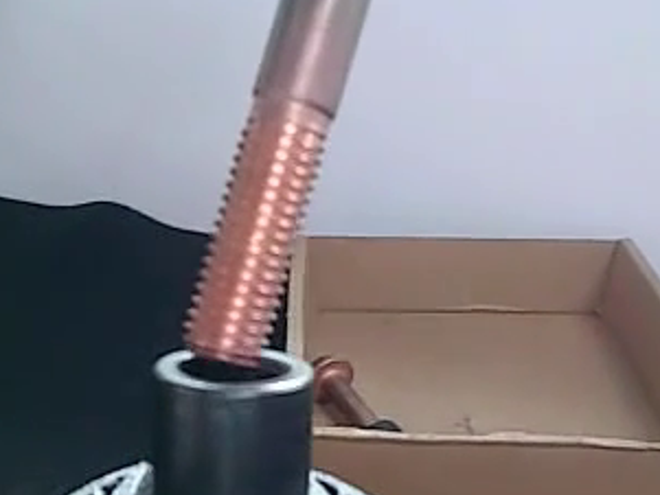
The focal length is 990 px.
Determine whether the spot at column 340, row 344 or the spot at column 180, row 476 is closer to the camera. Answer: The spot at column 180, row 476
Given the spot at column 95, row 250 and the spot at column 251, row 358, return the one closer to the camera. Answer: The spot at column 251, row 358
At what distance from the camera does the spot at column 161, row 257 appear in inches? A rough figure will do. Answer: Around 21 in
